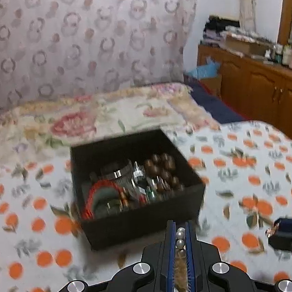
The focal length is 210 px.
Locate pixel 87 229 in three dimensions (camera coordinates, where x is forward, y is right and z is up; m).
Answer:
(0.177, -0.055, -0.074)

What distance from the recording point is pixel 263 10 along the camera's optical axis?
1559mm

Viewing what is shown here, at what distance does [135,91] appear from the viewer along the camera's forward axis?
140.2cm

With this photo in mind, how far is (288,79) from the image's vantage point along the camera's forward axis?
1.174m

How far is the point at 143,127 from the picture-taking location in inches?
39.58

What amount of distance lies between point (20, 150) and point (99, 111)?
0.489m

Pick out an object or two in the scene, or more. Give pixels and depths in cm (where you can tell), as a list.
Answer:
- pearl necklace (180, 238)
- wooden cabinet (284, 101): 123.7 cm
- black open box (143, 217): 19.5 cm

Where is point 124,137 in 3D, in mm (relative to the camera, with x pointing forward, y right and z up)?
(290, -30, 12)

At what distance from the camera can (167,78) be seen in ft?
7.168

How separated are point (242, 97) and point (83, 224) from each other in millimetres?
1783

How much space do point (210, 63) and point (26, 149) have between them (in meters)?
1.794

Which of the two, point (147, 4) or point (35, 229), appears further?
point (147, 4)

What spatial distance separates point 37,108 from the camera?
3.998 feet

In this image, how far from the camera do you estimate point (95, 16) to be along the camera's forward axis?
1657 mm

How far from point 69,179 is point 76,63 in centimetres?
184.1

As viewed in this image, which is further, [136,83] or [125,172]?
[136,83]

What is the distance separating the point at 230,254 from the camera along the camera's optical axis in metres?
0.191

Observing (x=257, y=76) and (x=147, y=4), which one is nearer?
(x=257, y=76)
